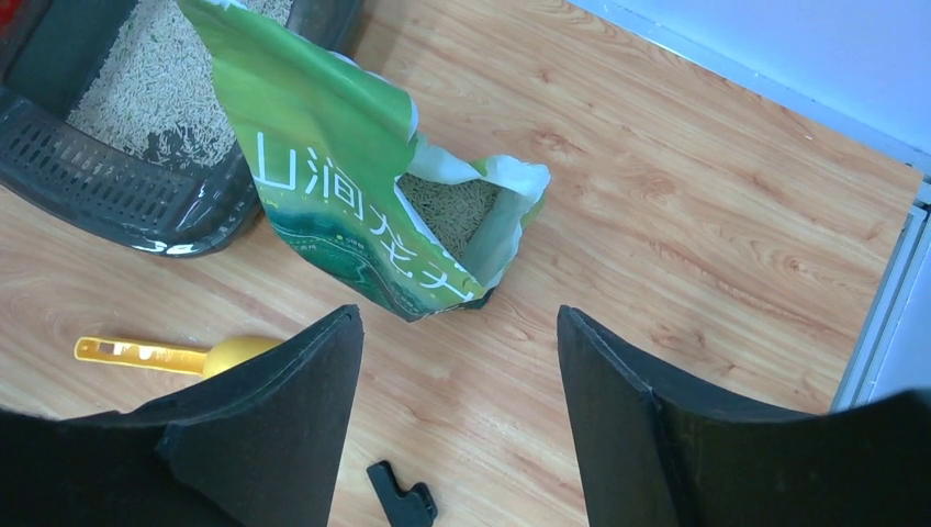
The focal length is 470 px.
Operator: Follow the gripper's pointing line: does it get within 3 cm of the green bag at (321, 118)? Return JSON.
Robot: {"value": false}
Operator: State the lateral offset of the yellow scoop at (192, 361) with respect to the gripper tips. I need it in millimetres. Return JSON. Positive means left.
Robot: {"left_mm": 241}
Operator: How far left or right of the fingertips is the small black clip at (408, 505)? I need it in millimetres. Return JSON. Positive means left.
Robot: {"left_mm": 41}
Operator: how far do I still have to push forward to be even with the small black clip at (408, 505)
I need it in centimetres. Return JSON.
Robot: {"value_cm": 1.9}
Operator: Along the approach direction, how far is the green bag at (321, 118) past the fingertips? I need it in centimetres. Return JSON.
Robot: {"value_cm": 13.5}
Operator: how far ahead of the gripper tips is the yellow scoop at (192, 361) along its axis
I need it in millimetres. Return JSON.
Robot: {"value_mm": 122}
